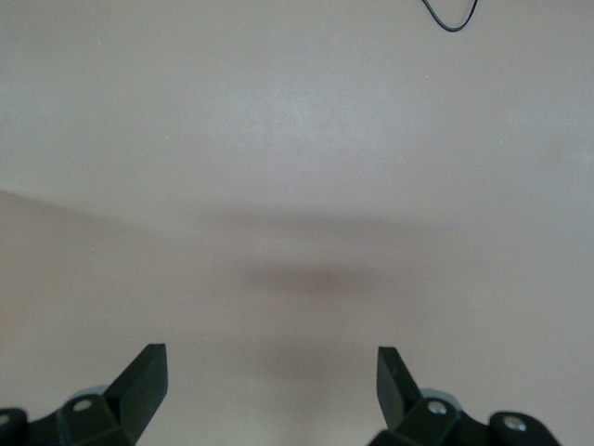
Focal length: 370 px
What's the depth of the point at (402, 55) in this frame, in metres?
0.529 metres
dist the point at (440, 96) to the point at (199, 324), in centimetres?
51.1 centimetres
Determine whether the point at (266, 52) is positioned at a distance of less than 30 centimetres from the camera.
no
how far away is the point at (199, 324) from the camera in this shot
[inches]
23.5 inches
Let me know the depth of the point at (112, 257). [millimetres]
577 millimetres
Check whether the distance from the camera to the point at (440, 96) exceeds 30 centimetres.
yes
